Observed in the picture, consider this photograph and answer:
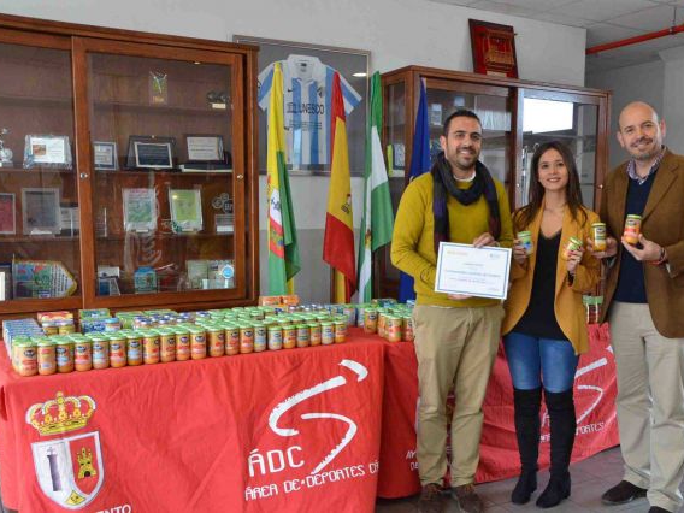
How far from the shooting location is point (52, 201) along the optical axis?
343 centimetres

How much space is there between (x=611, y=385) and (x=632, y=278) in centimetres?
106

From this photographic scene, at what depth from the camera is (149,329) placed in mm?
2556

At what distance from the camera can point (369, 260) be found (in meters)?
4.05

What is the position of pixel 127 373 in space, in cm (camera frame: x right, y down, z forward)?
(-80, 44, 234)

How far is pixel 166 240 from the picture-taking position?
378cm

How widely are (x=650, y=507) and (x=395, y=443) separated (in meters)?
1.12

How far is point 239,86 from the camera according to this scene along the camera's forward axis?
3567mm

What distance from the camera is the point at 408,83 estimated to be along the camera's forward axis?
4.30m

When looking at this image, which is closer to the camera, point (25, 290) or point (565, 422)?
point (565, 422)

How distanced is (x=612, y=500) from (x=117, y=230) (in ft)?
9.58

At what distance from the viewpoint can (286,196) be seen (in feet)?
12.4

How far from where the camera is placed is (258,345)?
2.60 m

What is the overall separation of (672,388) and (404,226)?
1.30 metres

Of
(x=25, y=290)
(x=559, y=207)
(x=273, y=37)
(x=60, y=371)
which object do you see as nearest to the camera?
(x=60, y=371)

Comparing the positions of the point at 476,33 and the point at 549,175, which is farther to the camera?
the point at 476,33

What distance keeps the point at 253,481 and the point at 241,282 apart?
1396 mm

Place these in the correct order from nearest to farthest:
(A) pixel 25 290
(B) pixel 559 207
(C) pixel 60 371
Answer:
(C) pixel 60 371 < (B) pixel 559 207 < (A) pixel 25 290

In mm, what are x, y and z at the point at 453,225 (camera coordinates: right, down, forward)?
(470, -130, 2636)

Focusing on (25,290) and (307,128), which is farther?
(307,128)

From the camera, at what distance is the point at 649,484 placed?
112 inches

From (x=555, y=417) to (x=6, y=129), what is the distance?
3.13 m

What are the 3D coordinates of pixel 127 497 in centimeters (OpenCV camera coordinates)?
(-80, 90, 233)
